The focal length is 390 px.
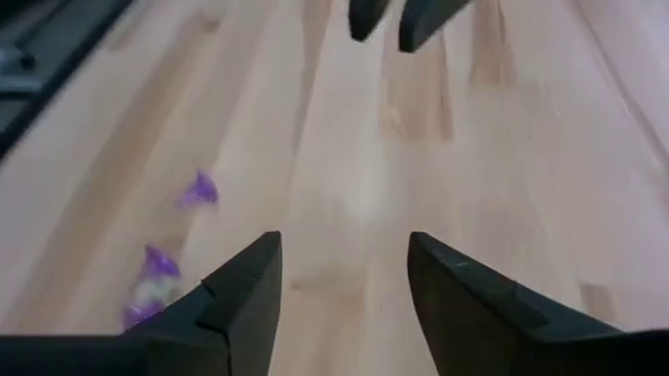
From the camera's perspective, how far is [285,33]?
30.5 cm

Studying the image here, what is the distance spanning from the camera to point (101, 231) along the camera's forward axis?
19.9 cm

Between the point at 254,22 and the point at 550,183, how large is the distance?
248 mm

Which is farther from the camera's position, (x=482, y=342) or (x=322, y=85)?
(x=322, y=85)

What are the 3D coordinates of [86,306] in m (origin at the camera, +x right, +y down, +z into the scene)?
(-0.113, 0.054, 0.174)

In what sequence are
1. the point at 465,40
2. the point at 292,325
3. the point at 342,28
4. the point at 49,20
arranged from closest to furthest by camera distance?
the point at 292,325, the point at 465,40, the point at 342,28, the point at 49,20

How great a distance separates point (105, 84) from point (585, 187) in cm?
31.2

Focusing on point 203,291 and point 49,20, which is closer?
point 203,291

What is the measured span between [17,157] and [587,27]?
391 millimetres

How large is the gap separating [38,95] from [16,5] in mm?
2619

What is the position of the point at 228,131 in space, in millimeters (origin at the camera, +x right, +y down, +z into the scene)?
(-65, -34, 240)

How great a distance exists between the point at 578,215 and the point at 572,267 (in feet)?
0.096

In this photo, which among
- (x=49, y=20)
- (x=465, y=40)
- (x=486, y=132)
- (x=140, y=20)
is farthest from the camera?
(x=49, y=20)

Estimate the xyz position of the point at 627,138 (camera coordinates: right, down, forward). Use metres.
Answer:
(0.156, -0.026, 0.217)

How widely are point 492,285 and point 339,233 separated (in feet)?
0.384

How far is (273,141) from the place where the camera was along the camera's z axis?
0.232 m

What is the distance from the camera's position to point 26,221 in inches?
8.09

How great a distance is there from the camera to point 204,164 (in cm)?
22.4

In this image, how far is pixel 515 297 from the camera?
7.2cm

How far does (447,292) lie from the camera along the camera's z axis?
8.4 centimetres

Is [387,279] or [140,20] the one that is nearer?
[387,279]

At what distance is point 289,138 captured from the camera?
233mm

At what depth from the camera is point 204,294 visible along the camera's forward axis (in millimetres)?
69
